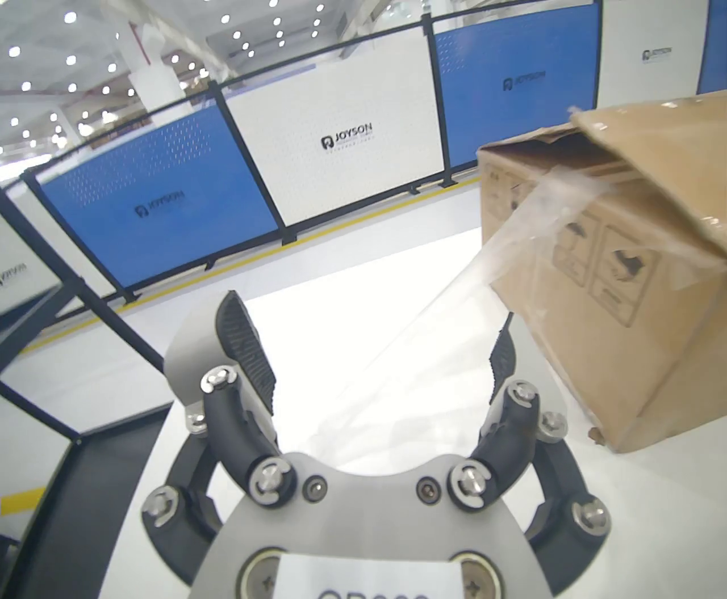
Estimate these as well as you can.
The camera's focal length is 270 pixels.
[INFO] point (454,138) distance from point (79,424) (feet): 10
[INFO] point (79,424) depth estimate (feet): 4
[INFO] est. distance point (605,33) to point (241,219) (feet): 11
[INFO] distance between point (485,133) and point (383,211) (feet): 4
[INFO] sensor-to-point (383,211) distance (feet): 7
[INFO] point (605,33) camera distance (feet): 6
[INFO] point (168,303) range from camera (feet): 7
